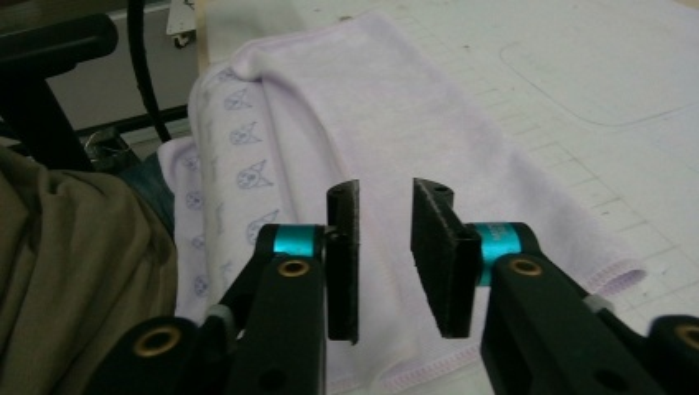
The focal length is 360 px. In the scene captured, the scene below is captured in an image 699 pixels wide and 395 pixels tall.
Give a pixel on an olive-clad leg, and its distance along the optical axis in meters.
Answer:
(75, 272), 0.264 meters

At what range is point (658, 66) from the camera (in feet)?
0.993

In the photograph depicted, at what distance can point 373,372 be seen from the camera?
164 millimetres

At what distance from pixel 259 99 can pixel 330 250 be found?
0.281 meters

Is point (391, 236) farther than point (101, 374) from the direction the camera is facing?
Yes

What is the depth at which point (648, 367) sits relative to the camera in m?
0.056

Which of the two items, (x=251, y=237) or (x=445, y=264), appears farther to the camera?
(x=251, y=237)

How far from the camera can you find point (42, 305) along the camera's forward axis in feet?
0.797

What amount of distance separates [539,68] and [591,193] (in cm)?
15.2

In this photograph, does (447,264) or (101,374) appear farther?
(447,264)

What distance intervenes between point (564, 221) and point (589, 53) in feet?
0.700

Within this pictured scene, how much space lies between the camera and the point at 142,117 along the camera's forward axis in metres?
1.379

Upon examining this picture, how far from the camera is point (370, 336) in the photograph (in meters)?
0.174

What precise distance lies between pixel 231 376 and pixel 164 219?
1.244ft

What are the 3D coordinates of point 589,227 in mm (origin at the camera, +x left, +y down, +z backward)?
(-136, 17, -201)

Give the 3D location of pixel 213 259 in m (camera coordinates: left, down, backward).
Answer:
(0.086, 0.039, -0.229)

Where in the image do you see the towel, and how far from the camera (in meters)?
[388,124], 0.288 meters

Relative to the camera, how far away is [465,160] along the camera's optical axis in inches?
9.86

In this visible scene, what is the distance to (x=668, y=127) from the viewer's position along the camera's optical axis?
0.253m
